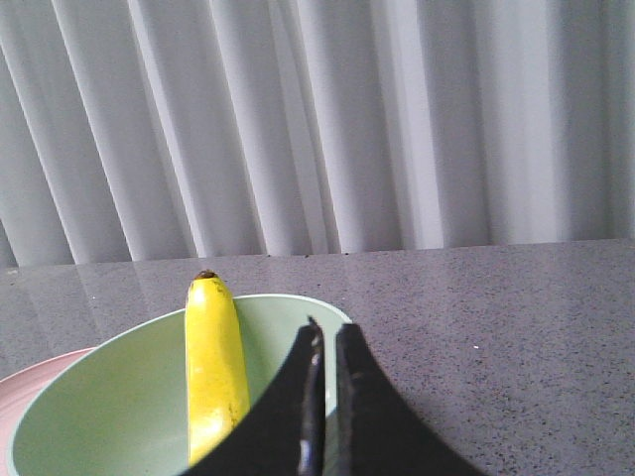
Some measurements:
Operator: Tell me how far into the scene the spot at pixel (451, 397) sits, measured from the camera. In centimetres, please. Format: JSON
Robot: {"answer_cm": 37}
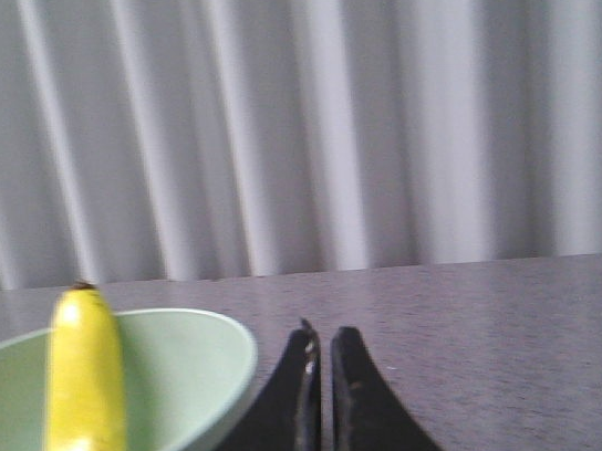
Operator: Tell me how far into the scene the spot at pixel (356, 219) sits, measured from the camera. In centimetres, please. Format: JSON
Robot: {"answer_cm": 69}
